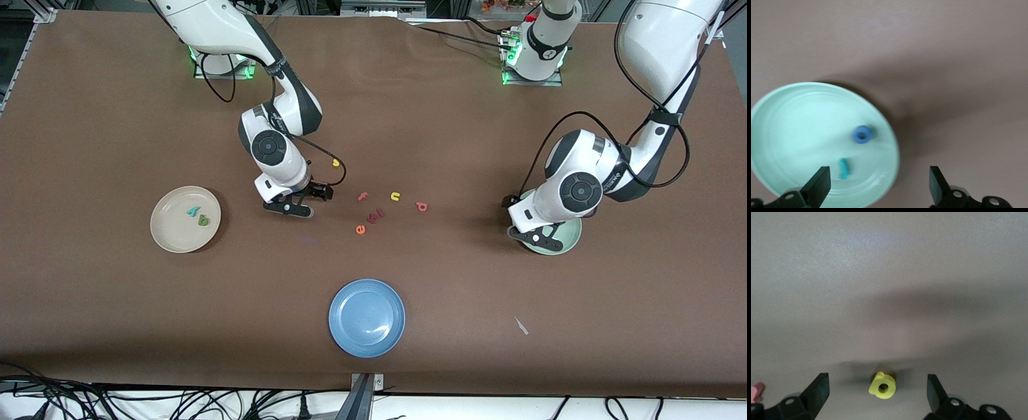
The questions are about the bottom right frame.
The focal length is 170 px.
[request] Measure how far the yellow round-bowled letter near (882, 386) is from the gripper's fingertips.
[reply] I'd put it at 0.8 inches.
